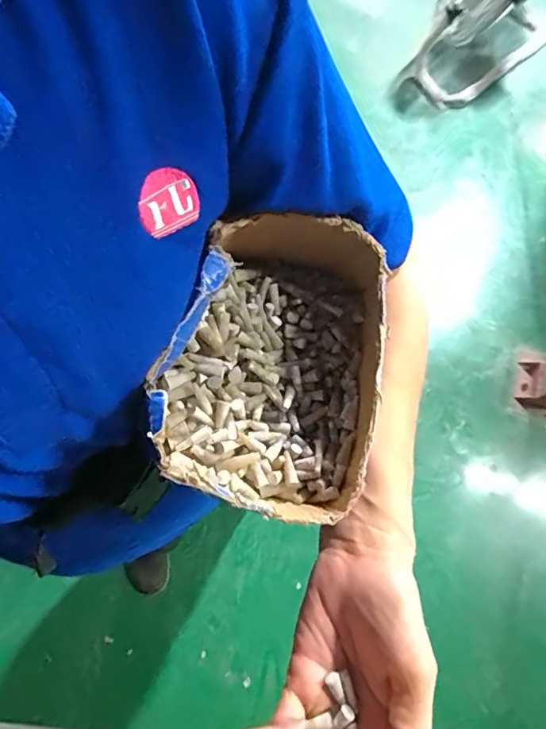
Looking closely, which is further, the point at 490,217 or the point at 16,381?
the point at 490,217

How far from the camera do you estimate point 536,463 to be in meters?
1.305

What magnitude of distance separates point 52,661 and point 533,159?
1952 millimetres

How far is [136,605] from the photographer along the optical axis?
1239mm

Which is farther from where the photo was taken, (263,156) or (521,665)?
(521,665)

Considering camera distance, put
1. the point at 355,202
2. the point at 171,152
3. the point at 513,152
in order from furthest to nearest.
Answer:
the point at 513,152
the point at 355,202
the point at 171,152

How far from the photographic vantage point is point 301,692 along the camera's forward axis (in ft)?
0.838

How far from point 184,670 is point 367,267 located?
121.1 cm

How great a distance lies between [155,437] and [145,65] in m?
0.158

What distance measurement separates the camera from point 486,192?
161.1cm

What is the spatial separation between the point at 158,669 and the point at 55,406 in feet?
3.887

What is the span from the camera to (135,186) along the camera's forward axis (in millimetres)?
204

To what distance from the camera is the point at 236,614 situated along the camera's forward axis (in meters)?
1.180

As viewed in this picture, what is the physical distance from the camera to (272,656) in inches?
45.12

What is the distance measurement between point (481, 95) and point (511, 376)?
3.318ft

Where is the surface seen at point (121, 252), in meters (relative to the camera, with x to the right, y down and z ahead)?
(-0.066, -0.048, 0.210)

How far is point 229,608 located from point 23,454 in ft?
3.608

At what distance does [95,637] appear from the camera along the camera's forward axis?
117.5cm

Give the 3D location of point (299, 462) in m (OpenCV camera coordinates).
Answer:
(0.016, 0.059, 0.289)

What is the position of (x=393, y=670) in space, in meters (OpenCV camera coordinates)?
(0.060, 0.153, 0.242)

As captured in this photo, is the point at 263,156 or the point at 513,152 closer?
the point at 263,156

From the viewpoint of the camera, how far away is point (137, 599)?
4.086 ft

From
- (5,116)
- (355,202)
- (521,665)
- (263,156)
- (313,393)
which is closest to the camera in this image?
(5,116)
